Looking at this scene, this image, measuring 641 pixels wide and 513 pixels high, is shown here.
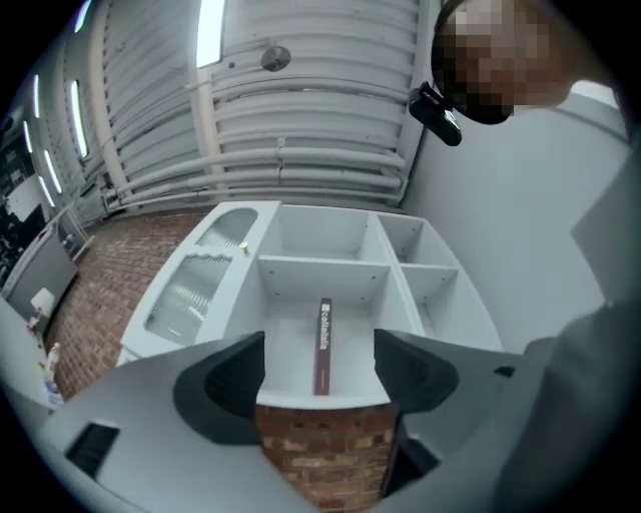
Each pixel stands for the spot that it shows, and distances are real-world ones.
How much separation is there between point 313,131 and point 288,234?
1126 millimetres

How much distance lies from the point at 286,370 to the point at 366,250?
545 millimetres

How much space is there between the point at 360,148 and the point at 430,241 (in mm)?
1171

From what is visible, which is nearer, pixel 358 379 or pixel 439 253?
pixel 358 379

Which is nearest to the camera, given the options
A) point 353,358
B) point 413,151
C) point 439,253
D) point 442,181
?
point 353,358

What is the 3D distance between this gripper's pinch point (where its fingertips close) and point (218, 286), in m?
0.315

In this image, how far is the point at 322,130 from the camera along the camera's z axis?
1.139 metres

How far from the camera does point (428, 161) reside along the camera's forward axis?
0.945m

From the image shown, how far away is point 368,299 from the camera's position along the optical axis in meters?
0.538

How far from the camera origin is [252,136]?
45.05 inches

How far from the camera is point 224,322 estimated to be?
25.4cm

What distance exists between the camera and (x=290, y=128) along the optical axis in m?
1.119

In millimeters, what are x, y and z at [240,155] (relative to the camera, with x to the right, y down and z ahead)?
(-612, -772, 953)

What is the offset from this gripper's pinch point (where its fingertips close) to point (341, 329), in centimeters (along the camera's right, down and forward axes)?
(6.4, 20.8, 40.0)

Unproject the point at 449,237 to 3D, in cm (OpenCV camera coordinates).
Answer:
(82.0, -11.9, 79.4)

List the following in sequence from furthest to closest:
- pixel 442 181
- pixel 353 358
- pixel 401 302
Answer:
pixel 442 181
pixel 353 358
pixel 401 302

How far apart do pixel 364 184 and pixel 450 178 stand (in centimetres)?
64.9

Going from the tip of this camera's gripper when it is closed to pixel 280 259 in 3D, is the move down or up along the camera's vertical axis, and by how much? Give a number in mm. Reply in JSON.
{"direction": "up", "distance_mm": 46}

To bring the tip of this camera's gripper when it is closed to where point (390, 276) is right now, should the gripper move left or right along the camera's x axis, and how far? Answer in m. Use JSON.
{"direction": "right", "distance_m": 0.191}

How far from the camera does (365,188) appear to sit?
3.948 feet

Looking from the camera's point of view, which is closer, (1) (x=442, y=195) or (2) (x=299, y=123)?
(1) (x=442, y=195)

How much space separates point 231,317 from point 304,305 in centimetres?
32.1

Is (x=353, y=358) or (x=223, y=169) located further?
(x=223, y=169)

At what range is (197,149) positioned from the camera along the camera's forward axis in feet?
3.787

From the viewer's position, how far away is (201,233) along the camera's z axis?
0.447 m

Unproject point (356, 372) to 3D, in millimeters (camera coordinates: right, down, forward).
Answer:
(113, 372, 410)

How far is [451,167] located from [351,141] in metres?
0.892
